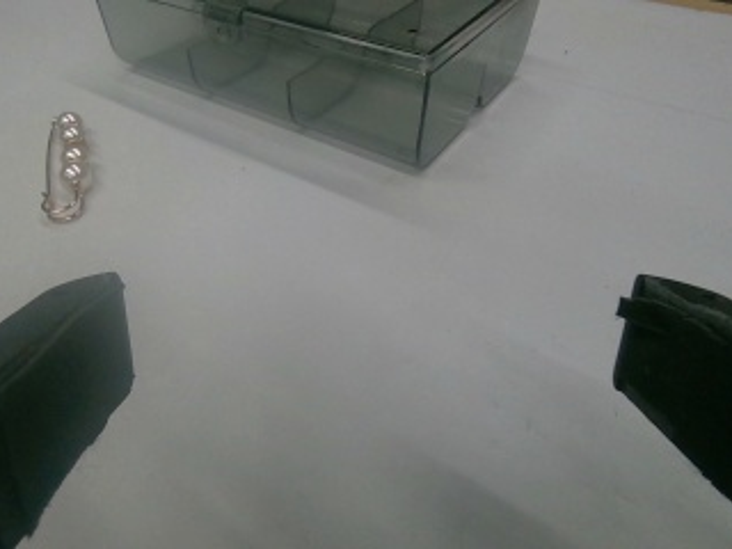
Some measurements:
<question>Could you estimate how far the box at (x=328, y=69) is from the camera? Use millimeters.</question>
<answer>around 188 millimeters</answer>
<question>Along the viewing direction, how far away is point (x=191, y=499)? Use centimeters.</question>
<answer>around 11.1 centimeters</answer>
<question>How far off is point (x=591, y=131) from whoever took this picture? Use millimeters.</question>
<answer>around 233 millimeters</answer>
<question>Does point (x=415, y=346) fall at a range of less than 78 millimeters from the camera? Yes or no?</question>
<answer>no</answer>
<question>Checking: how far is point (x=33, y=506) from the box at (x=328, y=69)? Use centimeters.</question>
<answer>around 17.0 centimeters</answer>
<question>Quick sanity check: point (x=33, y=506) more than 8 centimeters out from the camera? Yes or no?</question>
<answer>no</answer>
